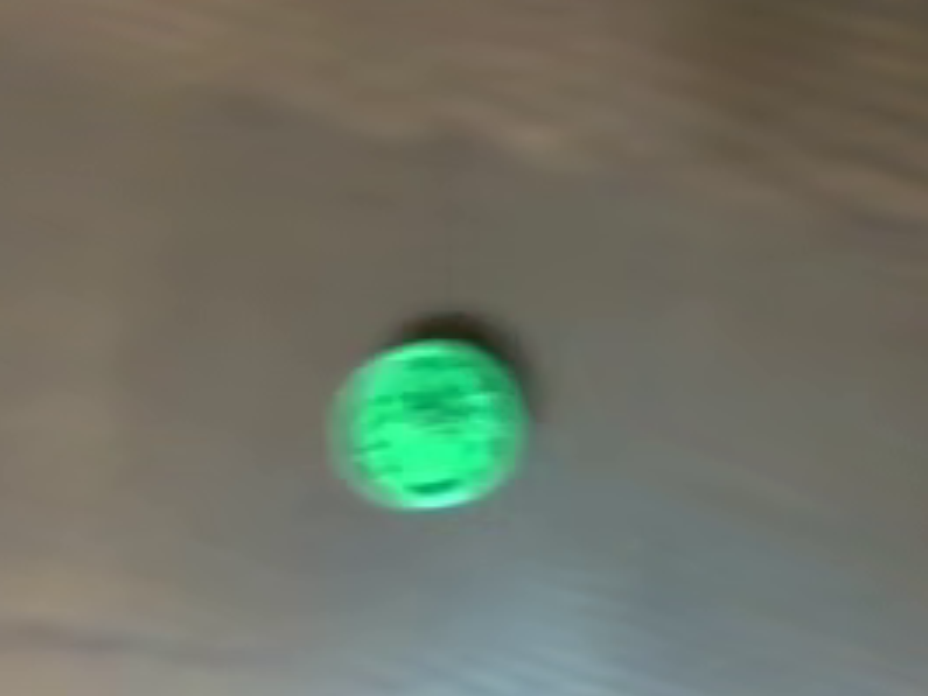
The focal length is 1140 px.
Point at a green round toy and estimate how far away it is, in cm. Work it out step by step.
Pixel: (428, 414)
Edge pixels: (430, 341), (430, 508)
Span in the image = 508 - 341 = 167 px
True span ≈ 5.2 cm
Depth = focal length × true span / span in the image = 1140 × 5.2 / 167 = 35.5 cm
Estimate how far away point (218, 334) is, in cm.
38.2
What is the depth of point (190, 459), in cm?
38.2
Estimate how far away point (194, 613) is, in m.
0.381
